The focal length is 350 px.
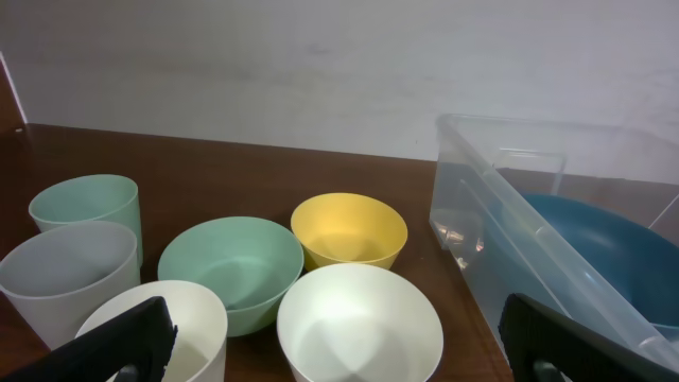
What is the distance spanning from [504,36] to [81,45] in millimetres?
669

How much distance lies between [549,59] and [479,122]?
0.25 m

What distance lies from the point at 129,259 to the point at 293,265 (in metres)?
0.13

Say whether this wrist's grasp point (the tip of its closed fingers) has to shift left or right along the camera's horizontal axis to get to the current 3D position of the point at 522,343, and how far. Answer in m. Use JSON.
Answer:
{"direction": "right", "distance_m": 0.047}

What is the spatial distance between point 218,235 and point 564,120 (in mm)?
593

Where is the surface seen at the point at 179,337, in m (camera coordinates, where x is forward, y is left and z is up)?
(0.224, 0.105, -0.096)

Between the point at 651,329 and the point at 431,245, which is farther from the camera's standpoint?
the point at 431,245

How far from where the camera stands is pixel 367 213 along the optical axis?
399 mm

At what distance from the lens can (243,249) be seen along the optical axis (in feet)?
1.14

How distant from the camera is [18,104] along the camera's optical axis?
1.942 ft

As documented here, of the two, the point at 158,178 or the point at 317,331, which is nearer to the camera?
the point at 317,331

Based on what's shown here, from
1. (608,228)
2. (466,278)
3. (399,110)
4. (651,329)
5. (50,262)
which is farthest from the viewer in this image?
(399,110)

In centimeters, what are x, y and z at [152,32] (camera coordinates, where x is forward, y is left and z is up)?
(53.3, 29.5, 24.9)

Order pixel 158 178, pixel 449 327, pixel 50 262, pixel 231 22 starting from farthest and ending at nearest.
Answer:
pixel 231 22
pixel 158 178
pixel 449 327
pixel 50 262

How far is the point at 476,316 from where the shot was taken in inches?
12.71

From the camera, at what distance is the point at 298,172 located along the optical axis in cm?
54.2

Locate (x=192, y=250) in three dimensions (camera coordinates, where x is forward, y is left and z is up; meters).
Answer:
(0.319, 0.138, -0.055)

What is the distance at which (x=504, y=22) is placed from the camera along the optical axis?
520 mm

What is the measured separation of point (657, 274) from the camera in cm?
34.2

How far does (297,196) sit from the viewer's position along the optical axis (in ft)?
1.58

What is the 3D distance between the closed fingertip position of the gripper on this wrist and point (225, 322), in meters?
0.12

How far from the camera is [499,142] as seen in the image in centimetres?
42.7

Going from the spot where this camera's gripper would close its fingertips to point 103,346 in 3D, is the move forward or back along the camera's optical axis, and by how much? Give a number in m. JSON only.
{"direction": "back", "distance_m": 0.027}

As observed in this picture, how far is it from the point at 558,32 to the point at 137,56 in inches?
26.17

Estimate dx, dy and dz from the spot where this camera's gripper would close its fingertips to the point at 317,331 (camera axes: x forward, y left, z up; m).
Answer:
(0.185, 0.018, -0.080)

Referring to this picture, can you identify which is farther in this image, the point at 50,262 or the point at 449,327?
the point at 449,327

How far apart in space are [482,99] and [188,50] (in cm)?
48.7
